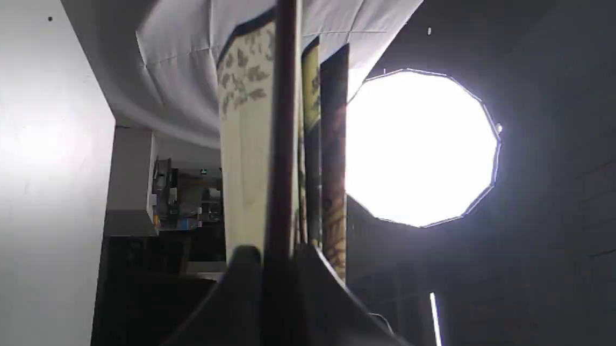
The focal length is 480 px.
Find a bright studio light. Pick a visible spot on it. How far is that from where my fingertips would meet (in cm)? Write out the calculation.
Where the fingertips would meet: at (273, 282), depth ≈ 12.2 cm
Bright studio light: at (421, 132), depth ≈ 266.1 cm
Forward = object depth - fingertip depth = 266.1 - 12.2 = 253.9 cm
Right of the fingertips ≈ 84.5 cm
Down from the fingertips ≈ -20.9 cm
Distance = sqrt(forward^2 + right^2 + down^2) = sqrt(253.9^2 + 84.5^2 + (-20.9)^2) = 268.4 cm
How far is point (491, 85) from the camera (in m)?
3.465
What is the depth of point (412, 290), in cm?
459.8
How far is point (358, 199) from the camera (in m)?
2.677
